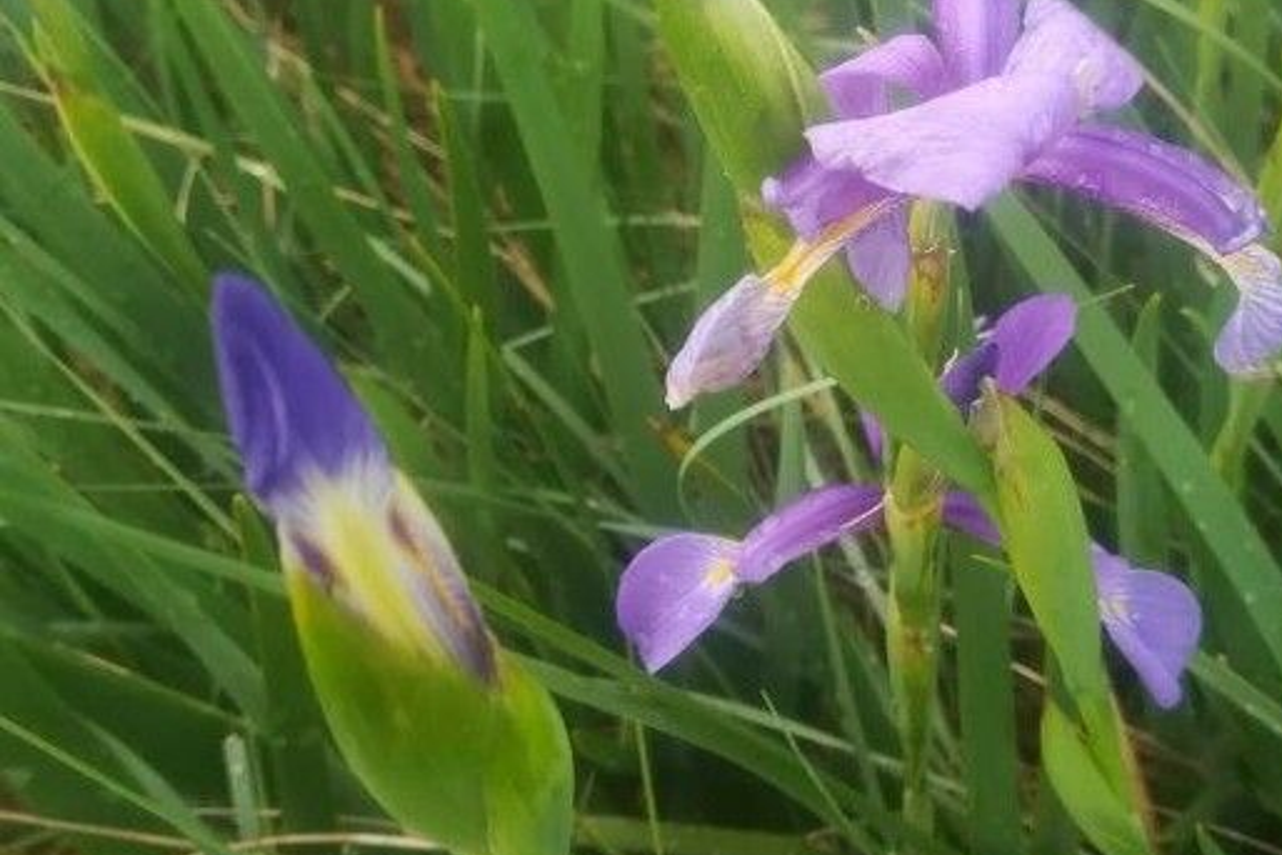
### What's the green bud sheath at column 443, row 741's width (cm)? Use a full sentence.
Edge to edge, the green bud sheath at column 443, row 741 spans 2.2 centimetres.

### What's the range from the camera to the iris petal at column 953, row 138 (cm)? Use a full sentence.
The estimated depth of the iris petal at column 953, row 138 from the camera is 31.3 centimetres.

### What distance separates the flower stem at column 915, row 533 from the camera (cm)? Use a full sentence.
The camera is separated from the flower stem at column 915, row 533 by 38.9 centimetres.

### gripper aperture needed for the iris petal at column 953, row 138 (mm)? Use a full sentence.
A grasp on the iris petal at column 953, row 138 requires a jaw opening of about 12 millimetres.

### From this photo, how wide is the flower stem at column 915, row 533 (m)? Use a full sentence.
From the image, the width of the flower stem at column 915, row 533 is estimated at 0.007 metres.

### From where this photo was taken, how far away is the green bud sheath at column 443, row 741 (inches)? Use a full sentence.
The distance between the lens and the green bud sheath at column 443, row 741 is 12.6 inches.

